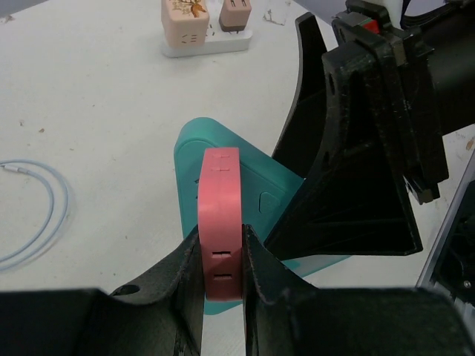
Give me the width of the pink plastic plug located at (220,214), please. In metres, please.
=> 0.017 m.
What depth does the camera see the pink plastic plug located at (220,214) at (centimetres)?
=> 11.1 cm.
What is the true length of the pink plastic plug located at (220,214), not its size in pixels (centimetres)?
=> 6.8 cm.
